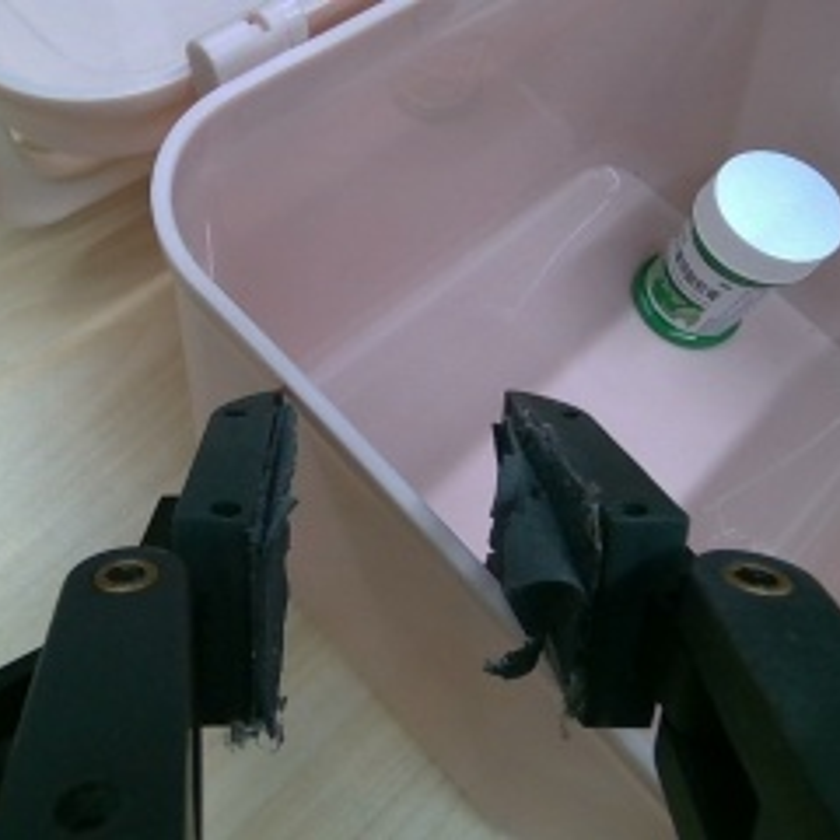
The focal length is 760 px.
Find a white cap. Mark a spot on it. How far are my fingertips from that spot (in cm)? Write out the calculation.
Where the fingertips would meet: at (393, 470), depth ≈ 11.4 cm
White cap: at (768, 208), depth ≈ 21.9 cm
Ahead = object depth − fingertip depth = 21.9 − 11.4 = 10.5 cm
Right of the fingertips ≈ 11.8 cm
Down from the fingertips ≈ -6.9 cm
Straight-line distance = √(ahead² + right² + down²) = √(10.5² + 11.8² + (-6.9)²) = 17.2 cm
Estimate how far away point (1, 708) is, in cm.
6.6
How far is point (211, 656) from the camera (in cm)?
7.5
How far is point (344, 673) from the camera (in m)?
0.208
